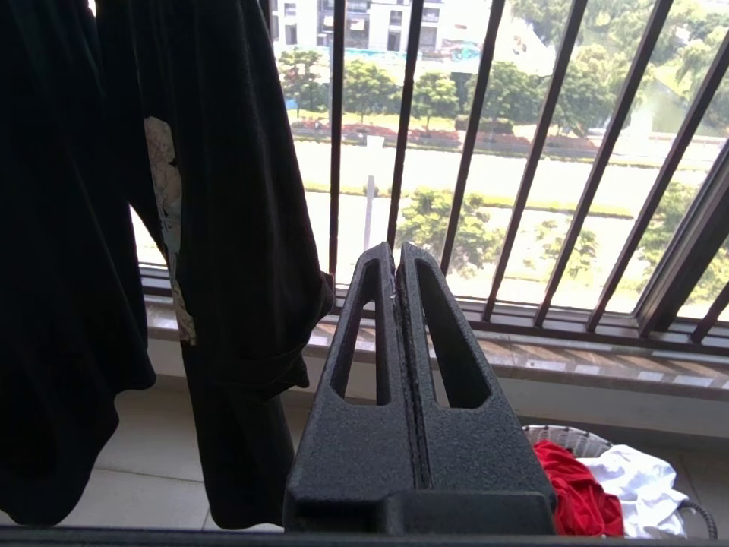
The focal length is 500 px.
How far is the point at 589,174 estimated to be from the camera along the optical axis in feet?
3.225

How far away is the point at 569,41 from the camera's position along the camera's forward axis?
0.830 m

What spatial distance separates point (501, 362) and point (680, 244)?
1.511 ft

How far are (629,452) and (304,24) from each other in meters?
0.963

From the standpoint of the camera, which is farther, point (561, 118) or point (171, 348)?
point (171, 348)

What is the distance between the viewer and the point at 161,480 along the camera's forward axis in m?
1.171

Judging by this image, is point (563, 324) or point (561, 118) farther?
point (563, 324)

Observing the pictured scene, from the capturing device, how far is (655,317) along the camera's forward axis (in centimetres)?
118.8

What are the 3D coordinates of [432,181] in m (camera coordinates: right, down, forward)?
(0.135, -0.187, 1.021)

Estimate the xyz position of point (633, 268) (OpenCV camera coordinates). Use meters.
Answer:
(0.619, -0.012, 1.168)

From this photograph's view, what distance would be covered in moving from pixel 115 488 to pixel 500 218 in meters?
1.081

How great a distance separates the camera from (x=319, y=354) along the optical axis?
1.184 metres

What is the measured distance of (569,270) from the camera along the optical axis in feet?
3.816

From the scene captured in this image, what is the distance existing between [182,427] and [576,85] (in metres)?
1.178

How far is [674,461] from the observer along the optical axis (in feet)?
4.295

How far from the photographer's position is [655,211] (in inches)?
41.62

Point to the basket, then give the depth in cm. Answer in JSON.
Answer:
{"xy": [567, 437], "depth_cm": 98.4}
